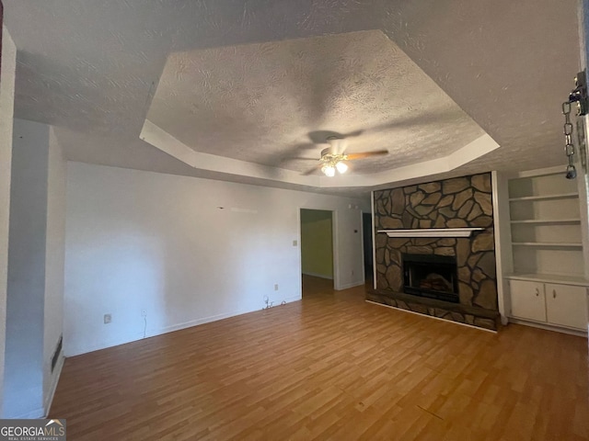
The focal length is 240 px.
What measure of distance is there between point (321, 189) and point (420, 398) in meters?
3.77

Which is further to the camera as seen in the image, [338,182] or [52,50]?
[338,182]

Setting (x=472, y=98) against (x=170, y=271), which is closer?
(x=472, y=98)

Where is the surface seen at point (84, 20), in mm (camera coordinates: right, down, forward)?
(-852, -811, 992)

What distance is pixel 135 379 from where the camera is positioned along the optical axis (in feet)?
7.86

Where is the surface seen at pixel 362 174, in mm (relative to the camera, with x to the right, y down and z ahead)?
(1290, -886, 4668)

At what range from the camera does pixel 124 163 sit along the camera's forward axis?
3.08m

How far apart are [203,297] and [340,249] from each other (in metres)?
3.33

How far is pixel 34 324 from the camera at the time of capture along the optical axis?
1906 millimetres

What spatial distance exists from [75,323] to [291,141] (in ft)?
11.0

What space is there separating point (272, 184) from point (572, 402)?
4.25 metres

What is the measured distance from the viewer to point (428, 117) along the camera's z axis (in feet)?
7.77

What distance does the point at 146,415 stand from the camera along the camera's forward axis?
191 centimetres

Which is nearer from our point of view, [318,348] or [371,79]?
[371,79]

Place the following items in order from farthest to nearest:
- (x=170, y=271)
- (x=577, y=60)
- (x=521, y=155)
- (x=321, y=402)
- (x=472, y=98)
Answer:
(x=170, y=271) > (x=521, y=155) > (x=321, y=402) > (x=472, y=98) > (x=577, y=60)

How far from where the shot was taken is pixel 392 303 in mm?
4566

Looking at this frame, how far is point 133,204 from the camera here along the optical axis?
3.36m

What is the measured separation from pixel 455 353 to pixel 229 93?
3583 mm

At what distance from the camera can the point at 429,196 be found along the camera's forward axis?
438 cm

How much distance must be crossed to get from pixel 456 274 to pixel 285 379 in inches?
131

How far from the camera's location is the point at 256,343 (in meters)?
3.16

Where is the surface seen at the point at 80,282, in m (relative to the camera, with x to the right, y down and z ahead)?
(-2.59, 0.75, 2.96)

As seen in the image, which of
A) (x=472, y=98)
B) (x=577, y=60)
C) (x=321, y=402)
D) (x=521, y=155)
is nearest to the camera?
(x=577, y=60)
